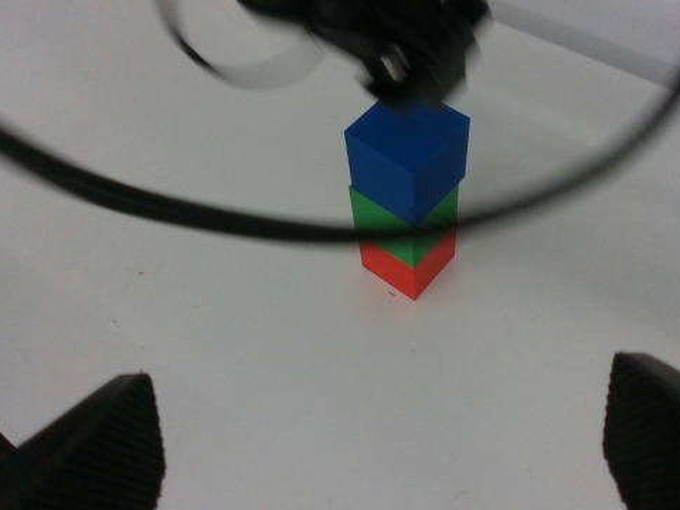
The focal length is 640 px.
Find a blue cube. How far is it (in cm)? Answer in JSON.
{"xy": [408, 140], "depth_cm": 34.9}
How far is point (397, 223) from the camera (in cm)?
39.3
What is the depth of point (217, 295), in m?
0.464
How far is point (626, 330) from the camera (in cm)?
43.3
